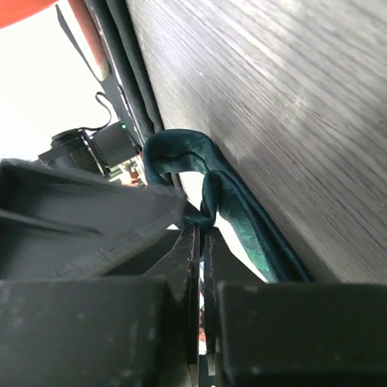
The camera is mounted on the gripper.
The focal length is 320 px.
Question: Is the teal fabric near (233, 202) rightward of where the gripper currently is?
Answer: yes

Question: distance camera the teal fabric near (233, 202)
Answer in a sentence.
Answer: Seen from the camera, the teal fabric near (233, 202) lies at a depth of 156 millimeters.

